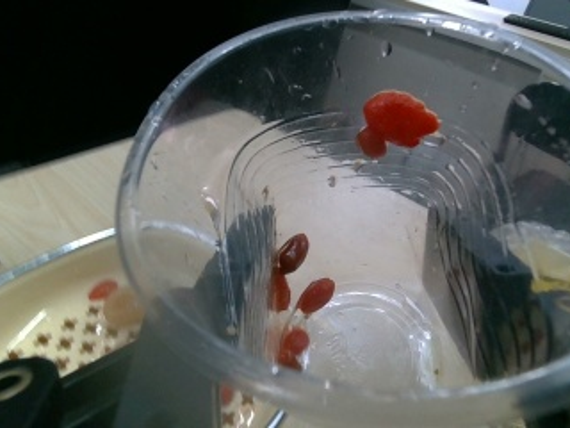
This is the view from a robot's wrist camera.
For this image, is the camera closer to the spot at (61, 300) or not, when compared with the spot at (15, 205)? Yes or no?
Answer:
yes
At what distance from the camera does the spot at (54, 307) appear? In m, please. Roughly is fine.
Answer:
0.21
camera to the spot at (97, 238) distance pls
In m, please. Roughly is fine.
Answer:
0.23
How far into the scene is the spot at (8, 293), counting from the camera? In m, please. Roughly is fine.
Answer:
0.20
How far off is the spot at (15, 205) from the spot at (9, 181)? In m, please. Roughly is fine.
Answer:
0.05
